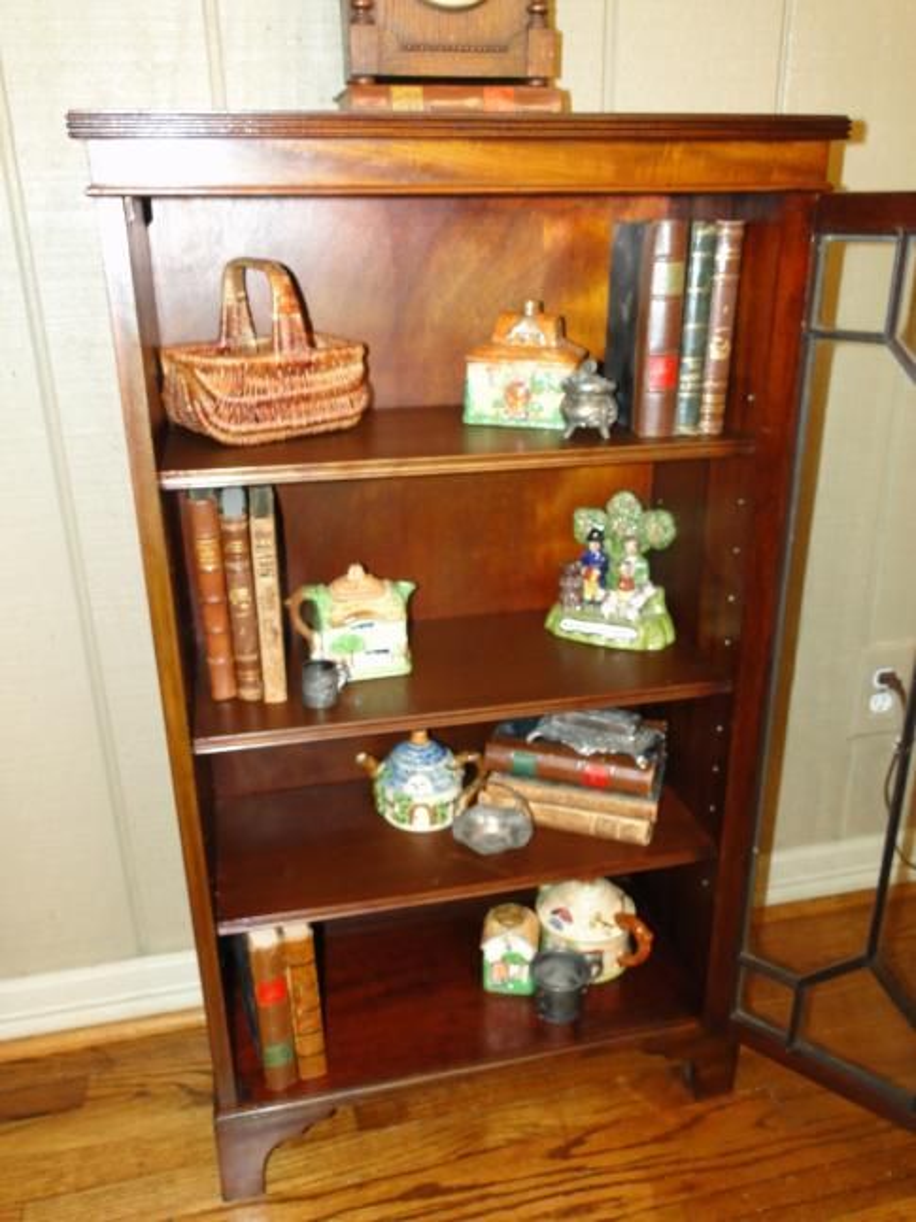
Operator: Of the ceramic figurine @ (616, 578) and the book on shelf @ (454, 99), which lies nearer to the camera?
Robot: the book on shelf
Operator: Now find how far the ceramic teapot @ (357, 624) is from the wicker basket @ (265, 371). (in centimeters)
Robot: Looks like 33.9 cm.
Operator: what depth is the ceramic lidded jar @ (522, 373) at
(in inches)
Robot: Maybe 68.5 in.
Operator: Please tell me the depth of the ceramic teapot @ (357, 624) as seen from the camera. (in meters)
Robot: The depth is 1.802 m.
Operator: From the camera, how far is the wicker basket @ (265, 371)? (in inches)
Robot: 64.0 in or so.
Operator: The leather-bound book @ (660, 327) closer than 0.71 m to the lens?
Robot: no
